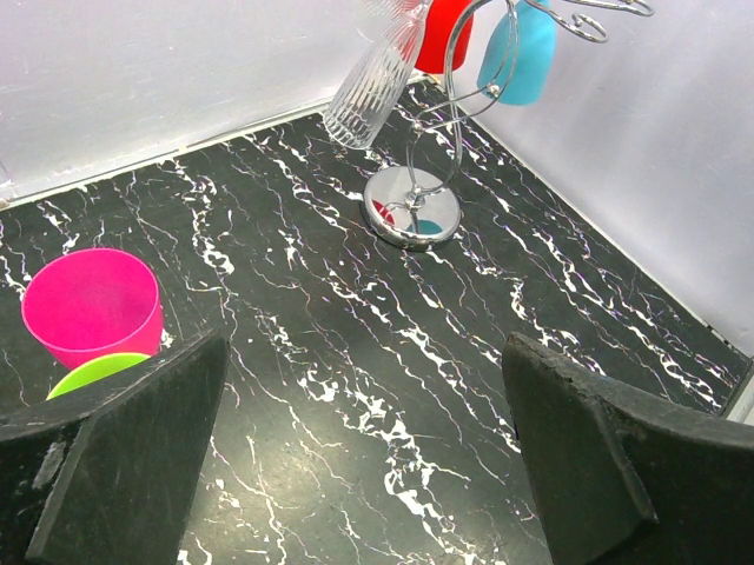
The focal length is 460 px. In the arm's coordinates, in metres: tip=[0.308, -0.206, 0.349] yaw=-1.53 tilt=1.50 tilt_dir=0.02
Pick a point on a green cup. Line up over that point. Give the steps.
Green cup: at (87, 371)
Where the gripper would land: (274, 516)
Gap right in the image ≈ -0.137 m
Gap up in the image ≈ 0.052 m
Image right, in the arm's axes = (cos(yaw), sin(yaw)) = (cos(-1.53), sin(-1.53)) = (0.041, -0.999)
Image up, in the arm's axes = (-sin(yaw), cos(yaw)) = (0.999, 0.041)
Move = gap right × image right + gap up × image up = -0.137 × (0.041, -0.999) + 0.052 × (0.999, 0.041) = (0.046, 0.139) m
Goal = tip + move = (0.308, -0.206) + (0.046, 0.139) = (0.354, -0.067) m
Distance to move = √(0.046² + 0.139²) = 0.146 m
Lined up to begin with (within 0.02 m)? 0.146 ≥ 0.02, so no
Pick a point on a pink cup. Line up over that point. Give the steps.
Pink cup: at (90, 306)
Where the gripper would land: (274, 516)
Gap right in the image ≈ -0.170 m
Gap up in the image ≈ 0.126 m
Image right, in the arm's axes = (cos(yaw), sin(yaw)) = (cos(-1.53), sin(-1.53)) = (0.041, -0.999)
Image up, in the arm's axes = (-sin(yaw), cos(yaw)) = (0.999, 0.041)
Move = gap right × image right + gap up × image up = -0.170 × (0.041, -0.999) + 0.126 × (0.999, 0.041) = (0.119, 0.175) m
Goal = tip + move = (0.308, -0.206) + (0.119, 0.175) = (0.427, -0.031) m
Distance to move = √(0.119² + 0.175²) = 0.212 m
Lined up to begin with (within 0.02 m)? 0.212 ≥ 0.02, so no
